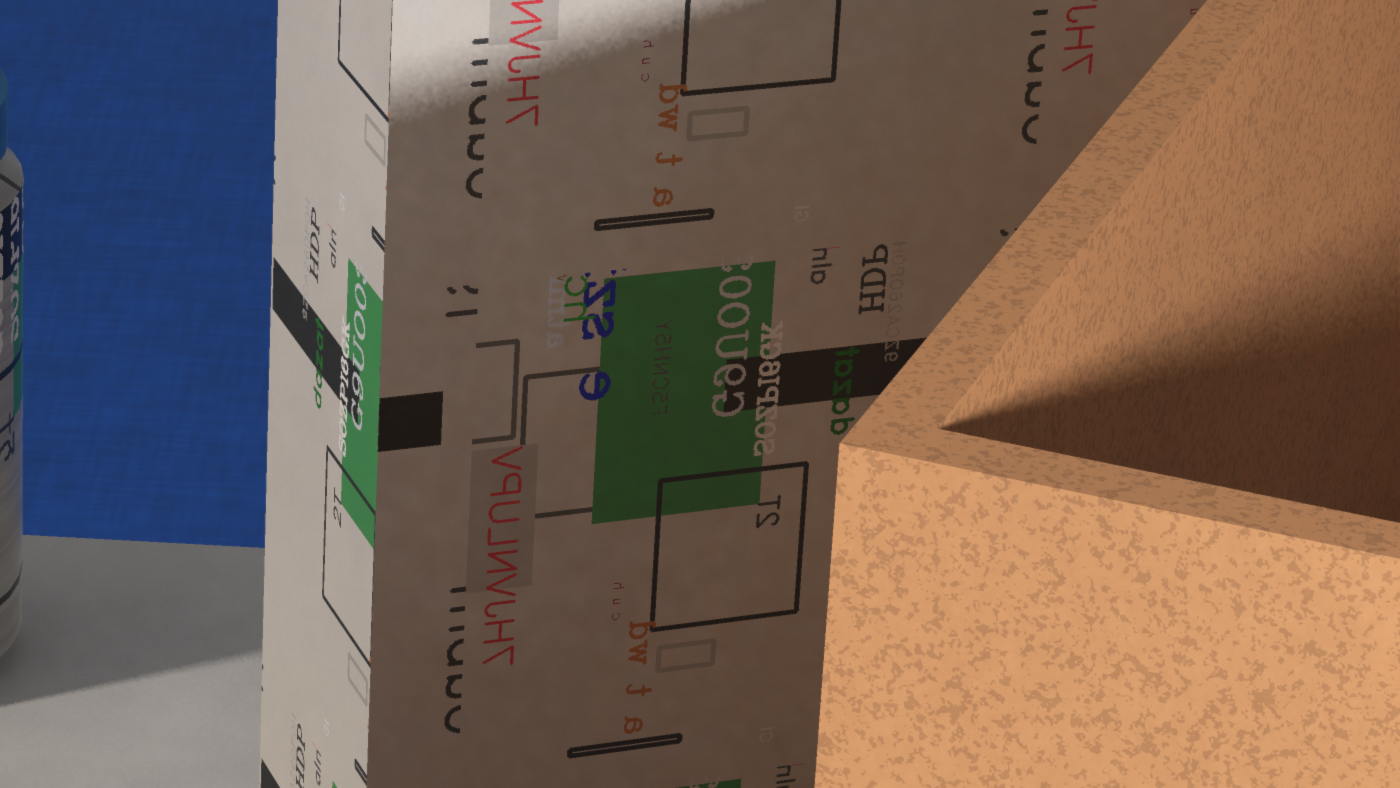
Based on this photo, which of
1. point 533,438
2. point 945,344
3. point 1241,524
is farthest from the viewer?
point 533,438

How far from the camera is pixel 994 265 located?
0.720 metres

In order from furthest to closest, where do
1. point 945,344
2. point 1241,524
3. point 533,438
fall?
point 533,438 > point 945,344 > point 1241,524

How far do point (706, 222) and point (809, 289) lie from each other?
2.3 centimetres

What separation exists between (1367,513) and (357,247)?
0.196 m

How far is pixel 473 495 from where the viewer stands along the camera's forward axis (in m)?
0.896

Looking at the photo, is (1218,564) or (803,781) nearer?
(1218,564)

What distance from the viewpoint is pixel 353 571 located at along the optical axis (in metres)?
0.906

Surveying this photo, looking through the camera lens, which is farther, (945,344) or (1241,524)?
(945,344)

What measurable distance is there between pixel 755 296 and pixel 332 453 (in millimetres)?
75

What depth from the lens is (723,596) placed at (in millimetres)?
922

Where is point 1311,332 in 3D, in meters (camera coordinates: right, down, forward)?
(0.098, -0.010, 0.889)

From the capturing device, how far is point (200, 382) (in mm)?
2763

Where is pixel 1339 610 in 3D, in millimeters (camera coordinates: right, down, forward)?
(75, 26, 654)

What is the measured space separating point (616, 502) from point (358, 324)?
5.3 centimetres

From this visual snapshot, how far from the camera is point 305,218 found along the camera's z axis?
91.1cm

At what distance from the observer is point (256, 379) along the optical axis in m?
2.769

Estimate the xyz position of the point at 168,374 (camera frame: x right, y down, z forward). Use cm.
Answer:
(-26.6, -1.0, 276.9)

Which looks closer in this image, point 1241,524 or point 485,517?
point 1241,524

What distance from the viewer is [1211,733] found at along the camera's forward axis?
66.6 centimetres

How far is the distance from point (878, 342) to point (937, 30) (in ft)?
0.180

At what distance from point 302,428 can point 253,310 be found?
1.927 meters

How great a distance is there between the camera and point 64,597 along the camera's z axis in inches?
43.30
